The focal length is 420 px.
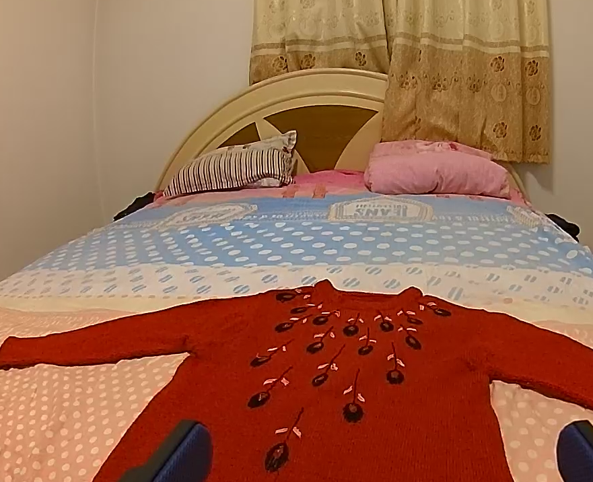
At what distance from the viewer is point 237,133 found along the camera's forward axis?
212.1cm

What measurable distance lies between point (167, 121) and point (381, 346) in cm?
213.9

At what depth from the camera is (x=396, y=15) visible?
5.781 feet

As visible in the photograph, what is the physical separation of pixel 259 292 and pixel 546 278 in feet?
1.696

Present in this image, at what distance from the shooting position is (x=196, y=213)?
144.8 cm

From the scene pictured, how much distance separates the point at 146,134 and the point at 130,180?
0.295 meters

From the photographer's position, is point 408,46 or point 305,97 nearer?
point 408,46

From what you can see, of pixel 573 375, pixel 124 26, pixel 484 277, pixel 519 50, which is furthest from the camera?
pixel 124 26

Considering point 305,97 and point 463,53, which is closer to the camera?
point 463,53

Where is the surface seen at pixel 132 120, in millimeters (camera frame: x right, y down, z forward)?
(-1016, -748, 2316)

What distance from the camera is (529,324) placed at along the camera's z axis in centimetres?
49.3

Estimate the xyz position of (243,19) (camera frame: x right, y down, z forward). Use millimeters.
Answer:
(-339, -1198, 2015)

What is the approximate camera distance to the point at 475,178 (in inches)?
56.47

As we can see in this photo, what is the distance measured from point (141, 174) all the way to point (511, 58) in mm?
2100

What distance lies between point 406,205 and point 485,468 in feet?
3.621

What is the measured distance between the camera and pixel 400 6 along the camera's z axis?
172.7 centimetres

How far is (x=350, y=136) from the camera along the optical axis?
197.6 cm

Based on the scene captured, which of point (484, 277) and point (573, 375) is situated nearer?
point (573, 375)

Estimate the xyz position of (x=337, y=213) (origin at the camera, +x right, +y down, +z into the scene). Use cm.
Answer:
(12.1, -8.2, 123.8)

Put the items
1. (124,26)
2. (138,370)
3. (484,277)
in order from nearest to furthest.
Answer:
1. (138,370)
2. (484,277)
3. (124,26)

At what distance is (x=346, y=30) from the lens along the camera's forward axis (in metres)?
1.887

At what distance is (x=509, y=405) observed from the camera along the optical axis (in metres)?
0.341

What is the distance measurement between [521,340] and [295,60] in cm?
187.0
